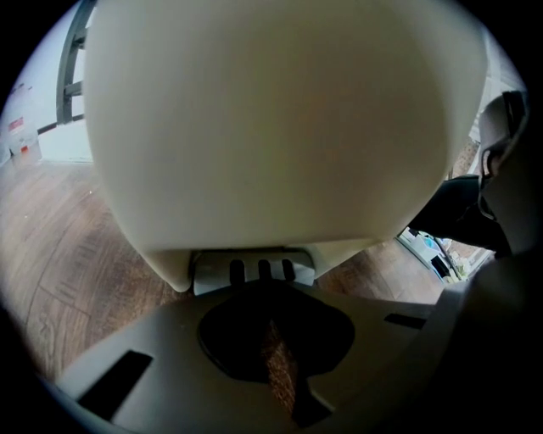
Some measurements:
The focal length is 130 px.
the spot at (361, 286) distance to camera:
7.8 inches
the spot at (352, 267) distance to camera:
8.9 inches
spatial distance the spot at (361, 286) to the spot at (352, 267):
1.6 inches
